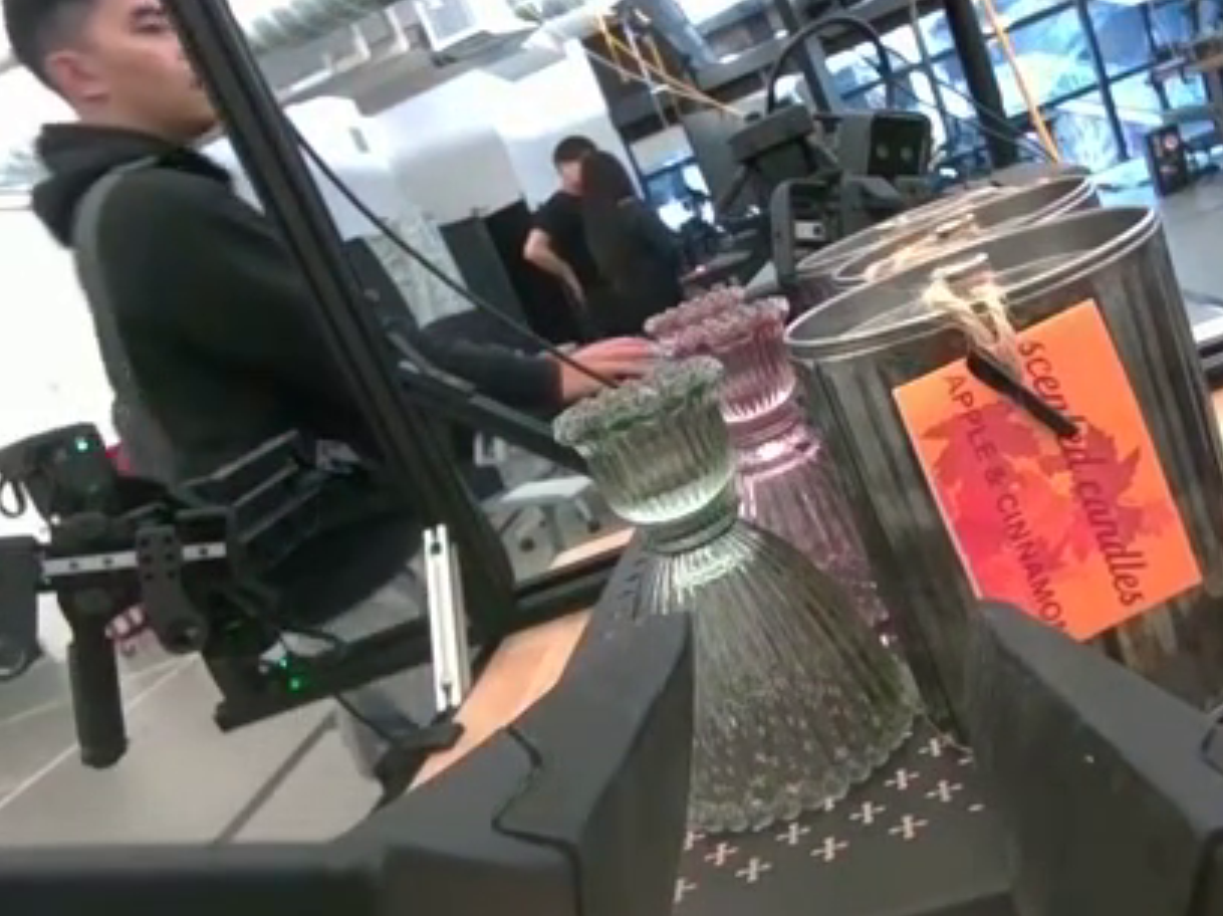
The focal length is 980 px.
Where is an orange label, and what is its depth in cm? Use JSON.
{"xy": [1061, 510], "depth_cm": 15.3}
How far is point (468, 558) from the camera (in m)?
0.802
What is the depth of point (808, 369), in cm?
18.4
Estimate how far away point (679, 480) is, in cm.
21.3
